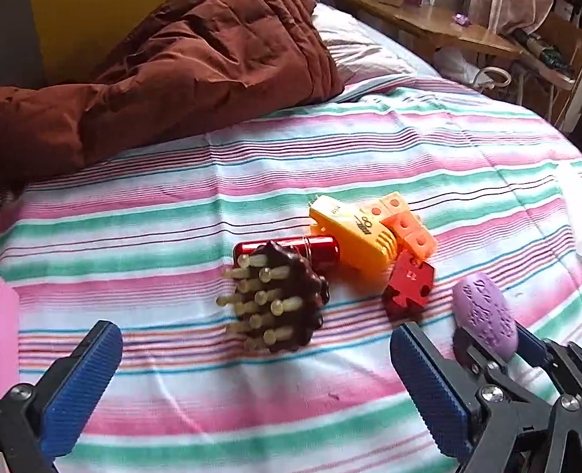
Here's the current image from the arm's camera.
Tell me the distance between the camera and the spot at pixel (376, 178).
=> 301 mm
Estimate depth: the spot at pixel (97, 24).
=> 551 mm
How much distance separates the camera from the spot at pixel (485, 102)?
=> 459 mm
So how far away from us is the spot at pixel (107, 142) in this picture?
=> 266 mm
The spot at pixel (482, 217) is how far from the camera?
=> 284 mm
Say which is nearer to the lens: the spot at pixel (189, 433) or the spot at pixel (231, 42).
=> The spot at pixel (189, 433)
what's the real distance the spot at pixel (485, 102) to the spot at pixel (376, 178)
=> 356 mm
